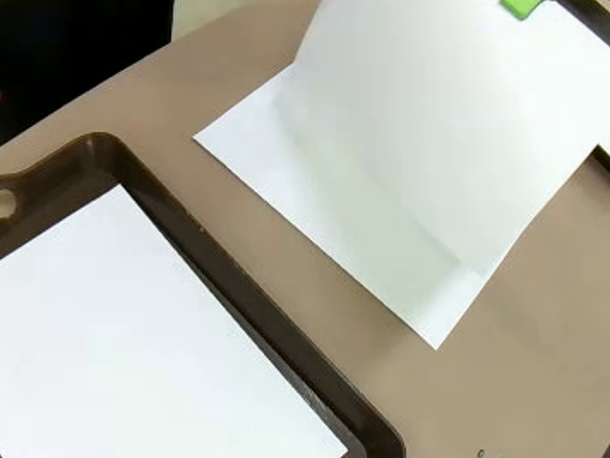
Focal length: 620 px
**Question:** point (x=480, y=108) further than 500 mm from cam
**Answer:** No.

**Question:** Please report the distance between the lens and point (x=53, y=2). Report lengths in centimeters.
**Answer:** 65.5

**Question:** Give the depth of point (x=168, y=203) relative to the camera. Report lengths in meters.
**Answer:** 0.507

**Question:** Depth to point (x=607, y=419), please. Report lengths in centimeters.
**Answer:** 53.8

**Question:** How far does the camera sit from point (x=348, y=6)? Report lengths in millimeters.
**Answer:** 466

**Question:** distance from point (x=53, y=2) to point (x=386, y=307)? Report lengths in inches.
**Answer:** 20.1

